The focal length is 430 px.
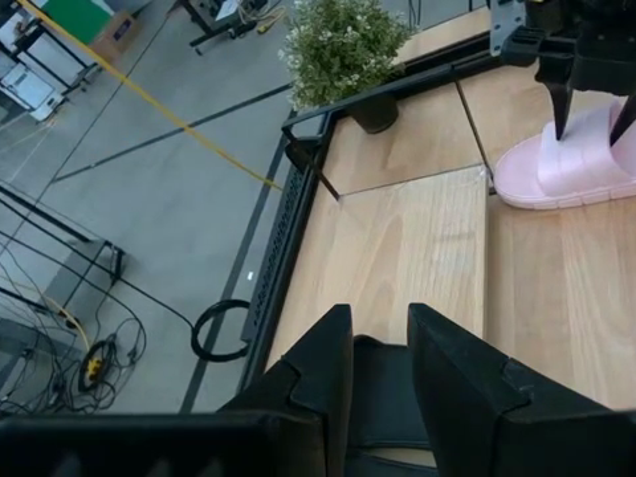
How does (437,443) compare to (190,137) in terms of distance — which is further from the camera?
(190,137)

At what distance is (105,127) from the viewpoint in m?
4.691

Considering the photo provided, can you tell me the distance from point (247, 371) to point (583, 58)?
0.480 m

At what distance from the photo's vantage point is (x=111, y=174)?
3779mm

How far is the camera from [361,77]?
0.577 m

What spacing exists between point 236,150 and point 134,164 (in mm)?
1290

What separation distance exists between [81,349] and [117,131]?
8.785 ft

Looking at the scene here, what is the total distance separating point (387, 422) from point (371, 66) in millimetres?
444

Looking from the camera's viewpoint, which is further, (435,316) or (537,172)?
(537,172)

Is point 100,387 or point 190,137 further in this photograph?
point 190,137

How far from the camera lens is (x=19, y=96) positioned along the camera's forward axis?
524.3 cm

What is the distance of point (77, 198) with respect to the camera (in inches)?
154.37

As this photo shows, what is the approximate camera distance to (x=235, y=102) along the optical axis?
3.228 m

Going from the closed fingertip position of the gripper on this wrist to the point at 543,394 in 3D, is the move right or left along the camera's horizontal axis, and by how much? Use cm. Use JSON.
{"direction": "right", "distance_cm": 1.8}

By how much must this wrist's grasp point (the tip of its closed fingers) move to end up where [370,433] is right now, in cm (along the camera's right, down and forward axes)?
(2.9, 14.1, 24.1)

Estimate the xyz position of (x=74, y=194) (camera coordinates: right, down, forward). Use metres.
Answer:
(-2.236, -0.408, 4.028)

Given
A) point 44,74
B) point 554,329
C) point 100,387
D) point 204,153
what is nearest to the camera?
point 554,329

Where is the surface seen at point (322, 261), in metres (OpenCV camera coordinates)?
(0.007, 0.030, 0.564)

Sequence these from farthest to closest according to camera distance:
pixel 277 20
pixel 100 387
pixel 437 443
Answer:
pixel 277 20
pixel 100 387
pixel 437 443

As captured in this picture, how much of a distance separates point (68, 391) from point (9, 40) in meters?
4.531

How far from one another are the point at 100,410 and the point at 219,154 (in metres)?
1.664

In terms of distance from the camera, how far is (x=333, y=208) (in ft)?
2.089

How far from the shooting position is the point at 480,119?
0.598 meters

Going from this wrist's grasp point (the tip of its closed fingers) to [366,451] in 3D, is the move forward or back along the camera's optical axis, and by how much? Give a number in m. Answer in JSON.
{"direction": "forward", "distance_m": 0.239}

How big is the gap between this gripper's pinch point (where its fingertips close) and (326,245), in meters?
0.465

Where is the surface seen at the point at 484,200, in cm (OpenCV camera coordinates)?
(17.9, -4.1, 45.5)

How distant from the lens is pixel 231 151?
282.9cm
